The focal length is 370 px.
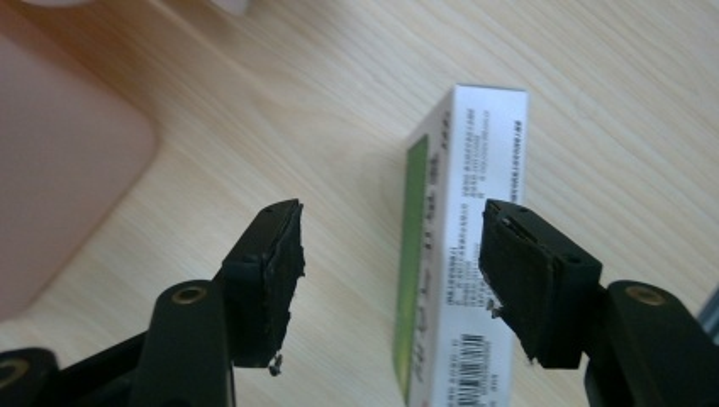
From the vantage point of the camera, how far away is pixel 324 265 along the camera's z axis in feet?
0.743

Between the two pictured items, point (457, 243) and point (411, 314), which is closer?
point (457, 243)

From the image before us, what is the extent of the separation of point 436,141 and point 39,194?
169 mm

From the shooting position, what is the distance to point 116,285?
220 millimetres

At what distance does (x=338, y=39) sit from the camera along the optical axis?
22.9 centimetres

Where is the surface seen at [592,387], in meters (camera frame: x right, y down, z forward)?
(0.043, 0.033, 0.066)

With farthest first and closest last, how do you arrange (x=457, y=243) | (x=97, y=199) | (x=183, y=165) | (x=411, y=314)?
(x=183, y=165) → (x=97, y=199) → (x=411, y=314) → (x=457, y=243)

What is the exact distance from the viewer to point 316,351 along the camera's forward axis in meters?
0.225

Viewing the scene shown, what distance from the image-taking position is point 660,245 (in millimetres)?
233

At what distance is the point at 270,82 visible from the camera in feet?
0.743

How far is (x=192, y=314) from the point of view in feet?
0.204

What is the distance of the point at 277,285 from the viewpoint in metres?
0.077

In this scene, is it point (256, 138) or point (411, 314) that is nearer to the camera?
point (411, 314)

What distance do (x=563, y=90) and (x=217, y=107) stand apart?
0.218 metres

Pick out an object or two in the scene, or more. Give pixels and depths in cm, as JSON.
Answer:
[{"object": "medicine box", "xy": [462, 255], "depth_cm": 13.3}]

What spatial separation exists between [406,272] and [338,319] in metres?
0.057

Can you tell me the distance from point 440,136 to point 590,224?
0.486 ft

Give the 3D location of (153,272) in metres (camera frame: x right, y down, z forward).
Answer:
(-0.124, 0.041, 0.221)
